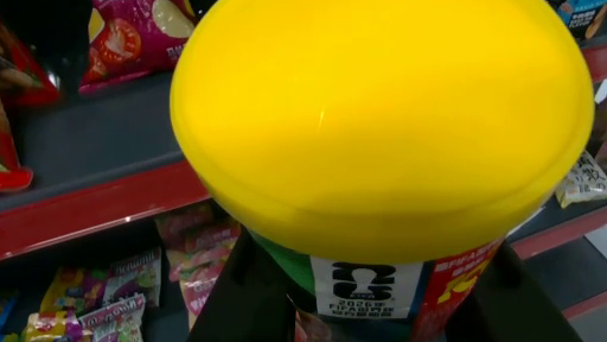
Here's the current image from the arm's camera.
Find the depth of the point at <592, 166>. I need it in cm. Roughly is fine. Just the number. 79
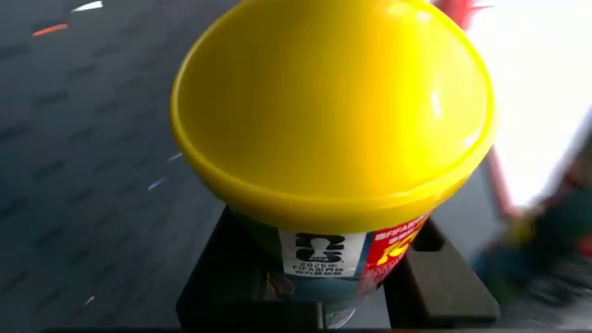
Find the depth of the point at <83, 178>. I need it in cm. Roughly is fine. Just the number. 21
